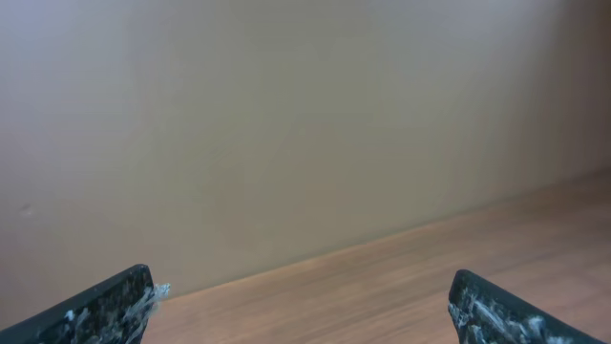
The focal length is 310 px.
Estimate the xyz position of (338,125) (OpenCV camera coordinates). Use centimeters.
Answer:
(6.7, -9.8, 64.6)

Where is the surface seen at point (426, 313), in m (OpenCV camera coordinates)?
(0.169, 0.198, 0.433)

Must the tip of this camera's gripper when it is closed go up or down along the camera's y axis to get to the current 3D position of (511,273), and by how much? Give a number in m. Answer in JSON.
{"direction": "down", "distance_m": 0.124}

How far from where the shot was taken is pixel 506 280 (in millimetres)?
466

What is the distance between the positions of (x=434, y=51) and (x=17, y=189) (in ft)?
2.770

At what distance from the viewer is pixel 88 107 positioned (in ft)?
1.763

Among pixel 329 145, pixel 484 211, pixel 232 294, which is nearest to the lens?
pixel 232 294

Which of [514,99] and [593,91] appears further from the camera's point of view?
[593,91]

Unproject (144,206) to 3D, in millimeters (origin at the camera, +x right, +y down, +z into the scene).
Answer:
(-308, 65, 588)

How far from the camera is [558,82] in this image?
2.457ft

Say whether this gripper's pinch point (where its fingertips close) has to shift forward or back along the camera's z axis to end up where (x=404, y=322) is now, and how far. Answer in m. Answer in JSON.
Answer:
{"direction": "forward", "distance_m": 0.329}

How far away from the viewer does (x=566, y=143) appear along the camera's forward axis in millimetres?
784

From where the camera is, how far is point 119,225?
583 mm

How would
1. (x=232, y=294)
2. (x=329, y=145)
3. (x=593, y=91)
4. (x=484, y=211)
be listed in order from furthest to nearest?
(x=593, y=91), (x=484, y=211), (x=329, y=145), (x=232, y=294)

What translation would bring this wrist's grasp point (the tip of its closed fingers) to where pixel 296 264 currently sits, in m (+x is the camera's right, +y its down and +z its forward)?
(-0.020, 0.160, 0.561)

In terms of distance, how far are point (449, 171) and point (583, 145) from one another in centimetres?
40.0

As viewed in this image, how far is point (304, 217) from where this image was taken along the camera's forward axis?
2.180 feet

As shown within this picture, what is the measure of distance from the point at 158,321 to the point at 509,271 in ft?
1.968

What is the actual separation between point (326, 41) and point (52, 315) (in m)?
0.623

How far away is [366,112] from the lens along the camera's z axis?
2.147 ft

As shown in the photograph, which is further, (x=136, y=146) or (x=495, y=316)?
(x=136, y=146)

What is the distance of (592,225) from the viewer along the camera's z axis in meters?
0.569

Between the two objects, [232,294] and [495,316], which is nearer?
[495,316]

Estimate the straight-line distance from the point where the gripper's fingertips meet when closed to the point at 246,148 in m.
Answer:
0.536

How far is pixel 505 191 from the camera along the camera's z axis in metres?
0.766

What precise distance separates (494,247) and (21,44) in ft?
2.888

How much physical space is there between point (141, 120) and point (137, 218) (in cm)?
18.5
